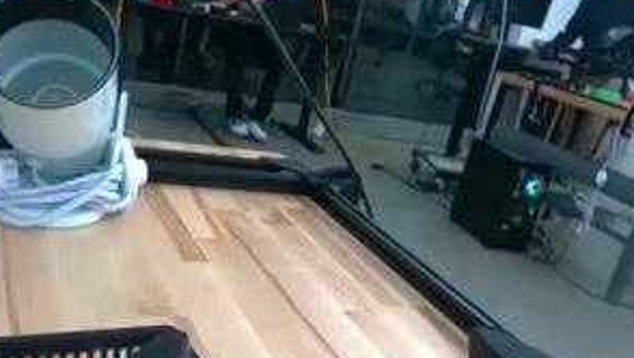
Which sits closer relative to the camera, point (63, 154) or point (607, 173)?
point (63, 154)

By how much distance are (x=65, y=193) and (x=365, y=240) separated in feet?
0.992

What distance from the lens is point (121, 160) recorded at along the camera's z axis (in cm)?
62.4

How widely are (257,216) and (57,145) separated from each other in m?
0.236

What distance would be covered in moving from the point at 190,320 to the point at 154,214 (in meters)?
0.209

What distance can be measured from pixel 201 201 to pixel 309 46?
3.576m

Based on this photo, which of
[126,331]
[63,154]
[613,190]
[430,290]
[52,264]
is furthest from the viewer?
[613,190]

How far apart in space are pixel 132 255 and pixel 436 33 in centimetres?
405.6

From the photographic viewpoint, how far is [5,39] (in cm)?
58.8

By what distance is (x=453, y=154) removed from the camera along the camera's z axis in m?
4.491

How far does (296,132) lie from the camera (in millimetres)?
4471

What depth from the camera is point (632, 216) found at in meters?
3.288

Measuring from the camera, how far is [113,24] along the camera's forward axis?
23.19 inches

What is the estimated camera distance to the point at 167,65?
4.107m

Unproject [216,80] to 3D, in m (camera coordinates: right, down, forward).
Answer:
(-0.605, -0.577, 4.239)

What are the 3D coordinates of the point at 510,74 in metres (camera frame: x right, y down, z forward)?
(0.941, -0.505, 3.573)

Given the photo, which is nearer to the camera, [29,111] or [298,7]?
[29,111]

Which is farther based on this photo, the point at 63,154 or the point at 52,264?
the point at 63,154

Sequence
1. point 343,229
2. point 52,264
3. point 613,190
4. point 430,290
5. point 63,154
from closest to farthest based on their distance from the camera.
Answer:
point 52,264 → point 63,154 → point 430,290 → point 343,229 → point 613,190

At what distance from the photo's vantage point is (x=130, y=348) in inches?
14.07

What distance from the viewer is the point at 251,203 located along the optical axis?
77.9 cm

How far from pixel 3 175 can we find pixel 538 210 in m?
3.101

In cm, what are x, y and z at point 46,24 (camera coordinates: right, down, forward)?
(-23.0, -13.0, 59.7)
